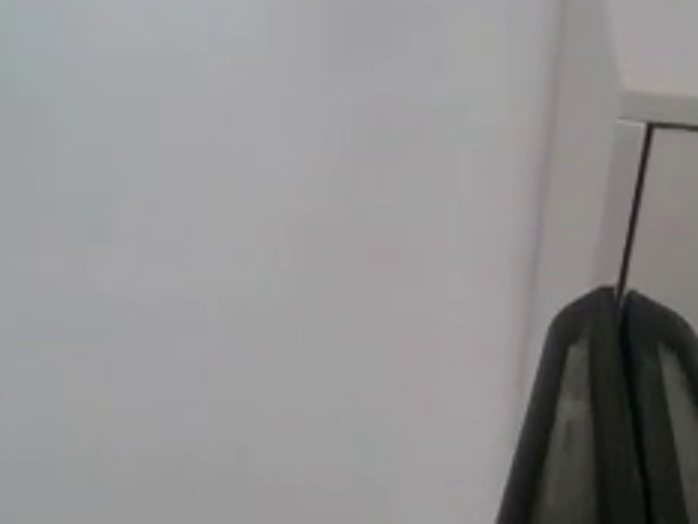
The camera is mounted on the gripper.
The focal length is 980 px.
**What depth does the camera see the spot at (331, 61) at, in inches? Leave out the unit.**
21.6

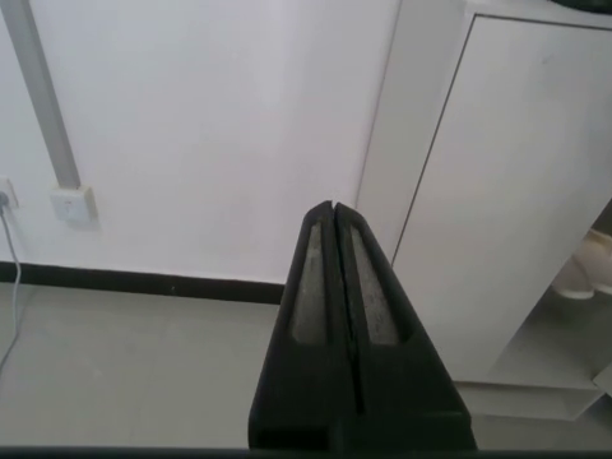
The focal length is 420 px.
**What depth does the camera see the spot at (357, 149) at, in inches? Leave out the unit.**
27.7

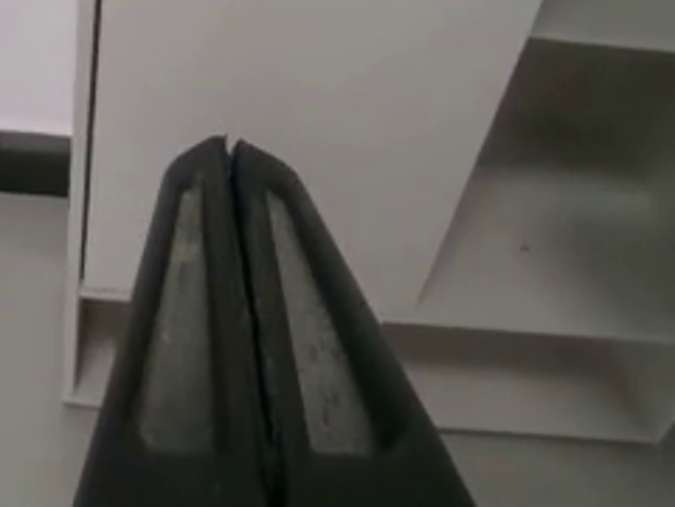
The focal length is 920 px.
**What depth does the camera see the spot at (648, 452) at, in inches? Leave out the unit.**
30.9

